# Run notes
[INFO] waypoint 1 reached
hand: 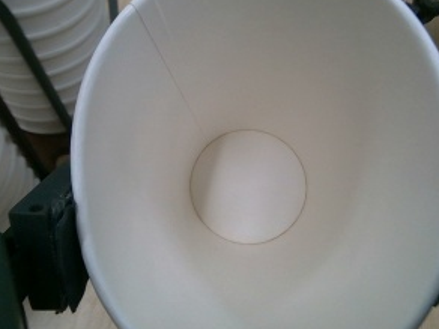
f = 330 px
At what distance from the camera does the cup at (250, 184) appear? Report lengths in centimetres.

The camera is separated from the cup at (250, 184) by 15.9 centimetres.

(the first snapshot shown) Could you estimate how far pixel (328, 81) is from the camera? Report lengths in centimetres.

Pixel (328, 81) has a depth from the camera of 10.0 centimetres.

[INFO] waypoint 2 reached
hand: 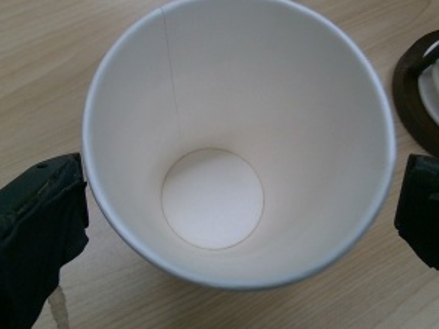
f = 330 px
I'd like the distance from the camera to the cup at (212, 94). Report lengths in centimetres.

Along the camera's viewing axis, the cup at (212, 94) is 14.4 centimetres out.

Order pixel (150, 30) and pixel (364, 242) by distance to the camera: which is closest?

Of the two, pixel (150, 30) and pixel (364, 242), the one nearest the camera is pixel (150, 30).

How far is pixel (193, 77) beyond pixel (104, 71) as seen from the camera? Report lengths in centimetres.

Compared with pixel (104, 71), pixel (193, 77) is farther from the lens by 4.0 centimetres.

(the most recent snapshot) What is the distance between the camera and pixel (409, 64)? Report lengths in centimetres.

Pixel (409, 64) appears at a camera distance of 22.6 centimetres.

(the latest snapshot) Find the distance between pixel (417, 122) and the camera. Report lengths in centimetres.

Pixel (417, 122) lies at roughly 21.1 centimetres from the camera.

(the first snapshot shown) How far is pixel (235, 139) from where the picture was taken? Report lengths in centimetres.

The distance from the camera to pixel (235, 139) is 16.1 centimetres.

